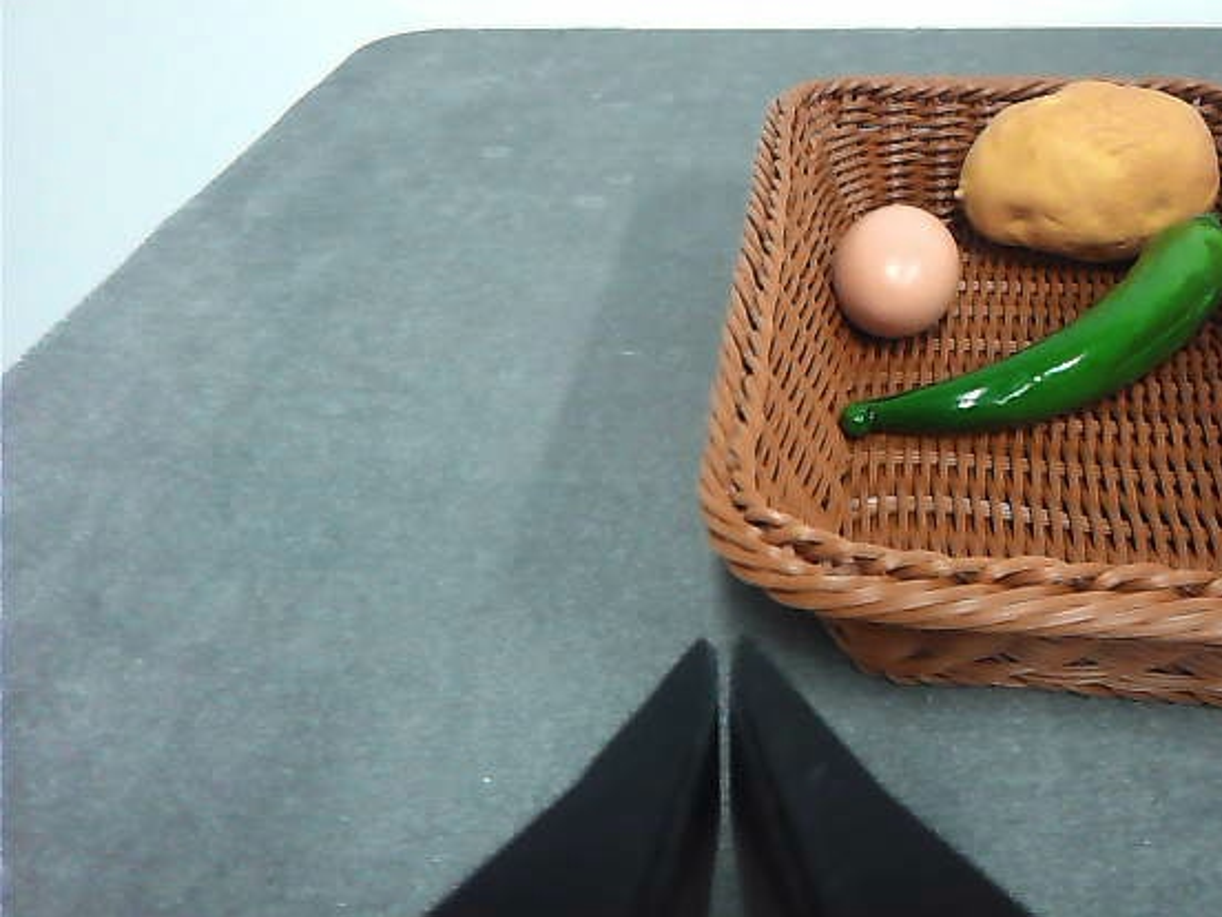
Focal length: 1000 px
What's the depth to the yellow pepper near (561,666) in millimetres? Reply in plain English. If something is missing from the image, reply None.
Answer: None
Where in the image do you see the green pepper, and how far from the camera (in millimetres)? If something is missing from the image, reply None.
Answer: (1065,357), 305 millimetres
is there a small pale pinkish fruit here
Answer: Yes.
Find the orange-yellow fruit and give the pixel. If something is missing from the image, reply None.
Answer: (1088,167)
